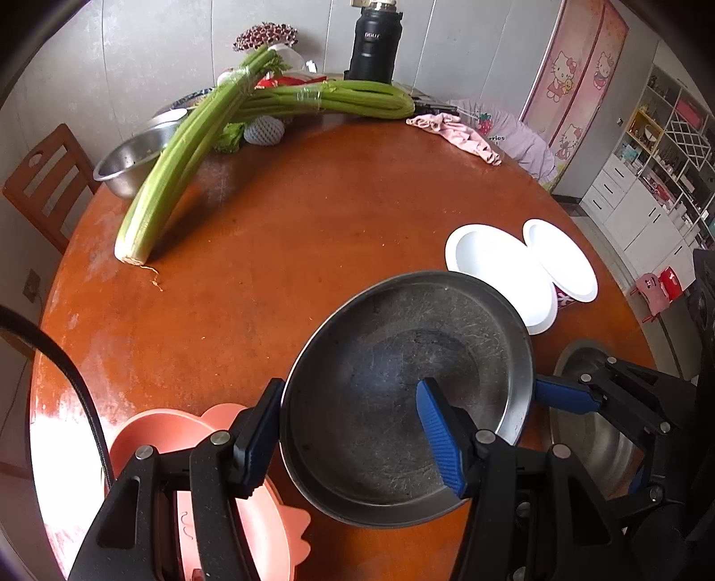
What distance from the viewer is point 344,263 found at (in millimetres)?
245

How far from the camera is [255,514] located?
125 mm

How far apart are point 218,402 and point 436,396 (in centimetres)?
14.9

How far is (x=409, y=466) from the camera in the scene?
128 millimetres

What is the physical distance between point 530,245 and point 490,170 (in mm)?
282

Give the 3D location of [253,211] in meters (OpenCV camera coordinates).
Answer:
(-0.111, -0.110, 0.271)

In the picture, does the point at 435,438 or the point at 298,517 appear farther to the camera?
the point at 298,517

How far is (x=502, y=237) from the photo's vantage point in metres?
0.217

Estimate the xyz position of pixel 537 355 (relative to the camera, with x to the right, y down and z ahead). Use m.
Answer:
(0.176, 0.042, 0.219)

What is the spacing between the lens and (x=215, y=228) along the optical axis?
10.01 inches

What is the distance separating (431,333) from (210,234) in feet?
0.784

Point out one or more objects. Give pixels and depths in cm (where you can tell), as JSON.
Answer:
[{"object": "pink cloth", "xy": [455, 133], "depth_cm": 42.1}, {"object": "smaller steel bowl", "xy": [589, 429]}, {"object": "round steel plate", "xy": [402, 393], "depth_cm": 13.3}, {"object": "pink plastic plate", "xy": [164, 433], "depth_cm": 13.2}, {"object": "steel basin", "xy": [130, 156]}, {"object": "black flask", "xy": [373, 43]}]

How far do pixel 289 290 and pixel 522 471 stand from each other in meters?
0.205

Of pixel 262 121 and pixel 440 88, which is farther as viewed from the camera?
pixel 440 88

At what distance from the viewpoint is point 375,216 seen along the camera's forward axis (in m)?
0.285

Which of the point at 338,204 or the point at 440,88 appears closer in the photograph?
the point at 338,204

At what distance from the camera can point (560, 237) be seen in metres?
0.247

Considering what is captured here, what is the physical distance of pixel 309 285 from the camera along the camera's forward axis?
0.230m
